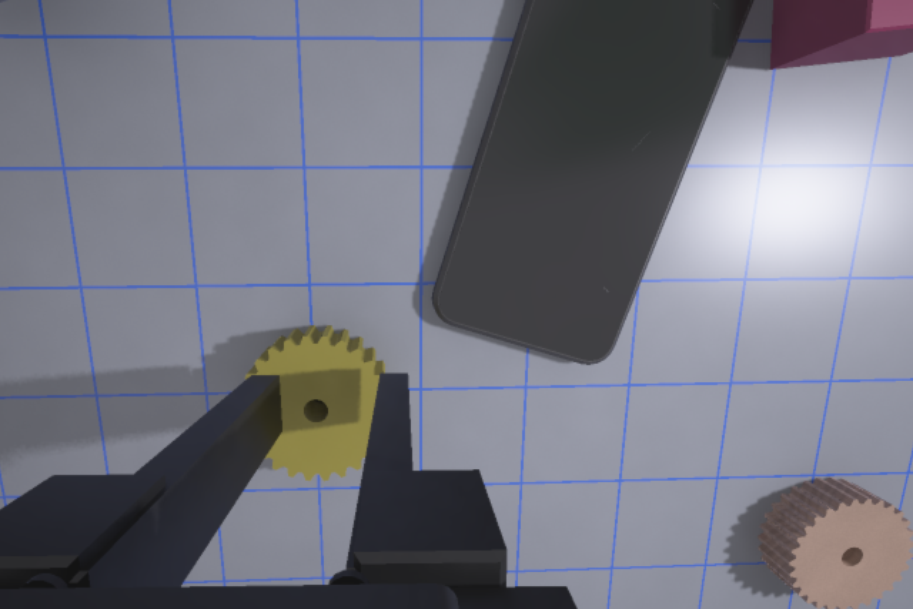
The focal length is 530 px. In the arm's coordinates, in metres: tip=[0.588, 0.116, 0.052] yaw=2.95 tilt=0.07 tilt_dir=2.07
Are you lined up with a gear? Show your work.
Gear: at (331, 382)
Spot straight below the gripper: (334, 389)
Offset right in the image ≈ -0.001 m
Offset up in the image ≈ 0.002 m
Image right, in the arm's axes = (cos(yaw), sin(yaw)) = (cos(2.95), sin(2.95)) = (-0.982, 0.190)
Image up, in the arm's axes = (-sin(yaw), cos(yaw)) = (-0.190, -0.982)
Move = offset right × image right + offset up × image up = -0.001 × (-0.982, 0.190) + 0.002 × (-0.190, -0.982) = (0.001, -0.002) m
Goal = tip + move = (0.588, 0.116) + (0.001, -0.002) = (0.589, 0.114) m
Distance to move = √(0.001² + (-0.002)²) = 0.002 m
Lined up (within 0.02 m)? 0.002 < 0.02, so yes
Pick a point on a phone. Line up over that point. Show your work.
Phone: at (581, 167)
Spot straight below the gripper: (334, 389)
Offset right in the image ≈ 0.086 m
Offset up in the image ≈ 0.073 m
Image right, in the arm's axes = (cos(yaw), sin(yaw)) = (cos(2.95), sin(2.95)) = (-0.982, 0.190)
Image up, in the arm's axes = (-sin(yaw), cos(yaw)) = (-0.190, -0.982)
Move = offset right × image right + offset up × image up = 0.086 × (-0.982, 0.190) + 0.073 × (-0.190, -0.982) = (-0.098, -0.055) m
Goal = tip + move = (0.588, 0.116) + (-0.098, -0.055) = (0.490, 0.061) m
Distance to move = √((-0.098)² + (-0.055)²) = 0.112 m
Already lined up (within 0.02 m)? 0.112 ≥ 0.02, so no
